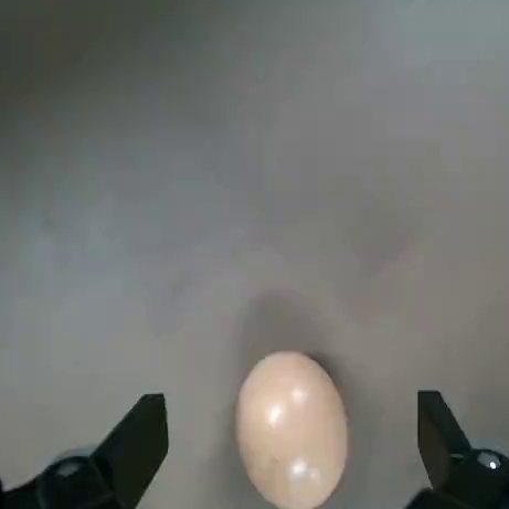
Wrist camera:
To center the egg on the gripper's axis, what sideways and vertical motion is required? 1 mm to the left and 2 mm down
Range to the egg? 145 mm
